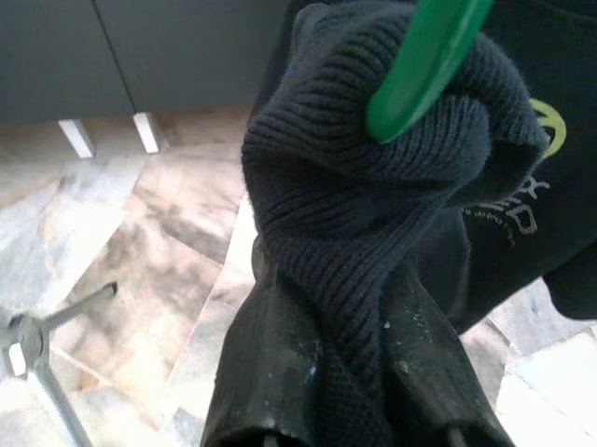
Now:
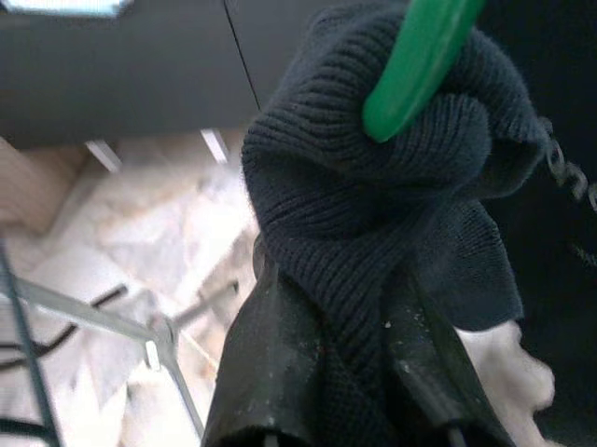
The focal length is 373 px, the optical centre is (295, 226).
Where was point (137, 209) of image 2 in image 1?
out of view
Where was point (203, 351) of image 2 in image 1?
[78, 362]
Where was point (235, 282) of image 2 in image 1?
[113, 284]
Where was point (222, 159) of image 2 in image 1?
[87, 155]
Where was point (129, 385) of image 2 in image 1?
out of view
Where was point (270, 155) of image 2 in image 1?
on the gripper
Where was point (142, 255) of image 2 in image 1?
out of view
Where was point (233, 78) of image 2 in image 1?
[105, 64]
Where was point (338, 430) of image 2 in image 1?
on the gripper
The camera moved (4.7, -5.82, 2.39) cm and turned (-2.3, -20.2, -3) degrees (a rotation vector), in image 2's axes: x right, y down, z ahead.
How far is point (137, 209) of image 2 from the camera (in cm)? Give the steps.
Match in image 1: out of view, so can't triangulate
Depth ≈ 114.8 cm
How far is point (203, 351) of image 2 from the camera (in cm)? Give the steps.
Match in image 1: (78, 362)
Lens distortion: small
Corrected for the turn = (78, 362) rotated by (2.3, 20.2, 3) degrees = (226, 323)
Disparity in y = 323 - 351 = -28 px
Pixels from centre = 323 - 226 = 97 px
Depth = (focal length · move down - pixels from centre · move ahead) / disparity = (373 · (-5.82) - 97 · 2.39) / (-28) = (-2170.86 - 231.83) / (-28) = -2402.69 / (-28) = 85.8 cm
